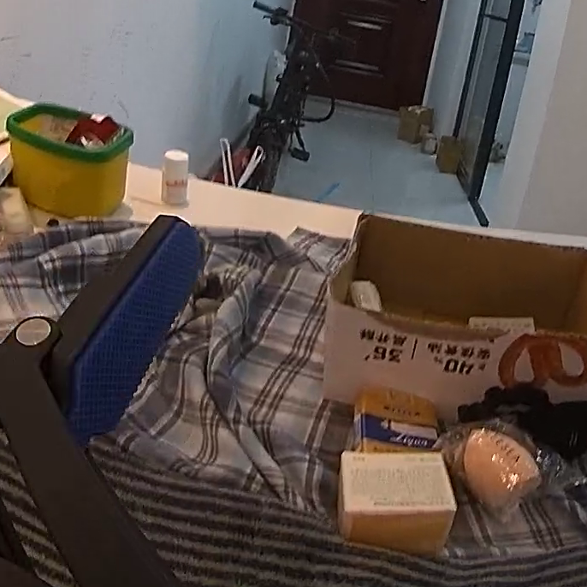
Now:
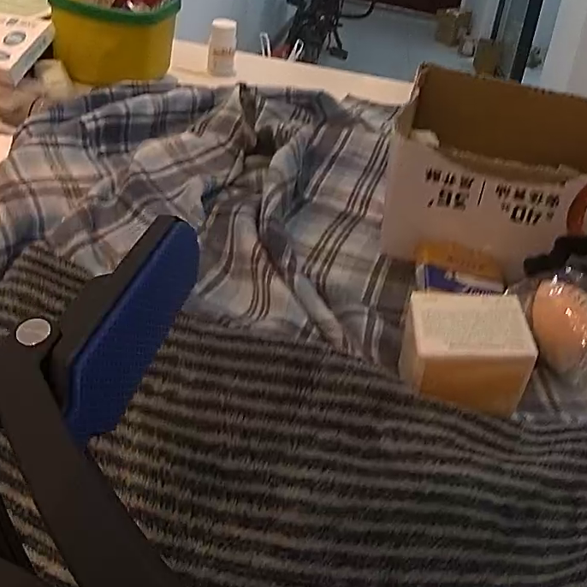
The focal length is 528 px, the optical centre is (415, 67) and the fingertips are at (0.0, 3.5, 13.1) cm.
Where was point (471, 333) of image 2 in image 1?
[394, 491]
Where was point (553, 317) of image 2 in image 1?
[481, 464]
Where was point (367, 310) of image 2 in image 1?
[308, 455]
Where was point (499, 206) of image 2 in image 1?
[432, 359]
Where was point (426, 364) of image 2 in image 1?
[353, 518]
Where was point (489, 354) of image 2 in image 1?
[411, 510]
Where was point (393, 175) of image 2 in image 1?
[331, 332]
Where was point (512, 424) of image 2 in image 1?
[439, 562]
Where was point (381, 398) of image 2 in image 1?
[313, 546]
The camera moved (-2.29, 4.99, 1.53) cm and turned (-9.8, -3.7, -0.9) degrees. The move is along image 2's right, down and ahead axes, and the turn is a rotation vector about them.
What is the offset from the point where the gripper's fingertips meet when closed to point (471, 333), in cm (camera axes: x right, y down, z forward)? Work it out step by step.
In image 1: (394, 491)
Lens distortion: too large to triangulate
Depth ≈ 20.3 cm
Right of the camera ≈ 2.4 cm
Down from the camera ≈ 11.3 cm
Offset = (right, down, depth) − fingertips = (2.4, 11.3, 20.3) − (0.0, 3.5, 13.1) = (2.4, 7.8, 7.2) cm
Between the fingers? no
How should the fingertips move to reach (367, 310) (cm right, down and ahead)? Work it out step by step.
In image 1: (308, 455)
Lens distortion: too large to triangulate
Depth ≈ 26.6 cm
Right of the camera ≈ -2.7 cm
Down from the camera ≈ 13.3 cm
Offset = (right, down, depth) − fingertips = (-2.7, 13.3, 26.6) − (0.0, 3.5, 13.1) = (-2.7, 9.8, 13.5) cm
Between the fingers? no
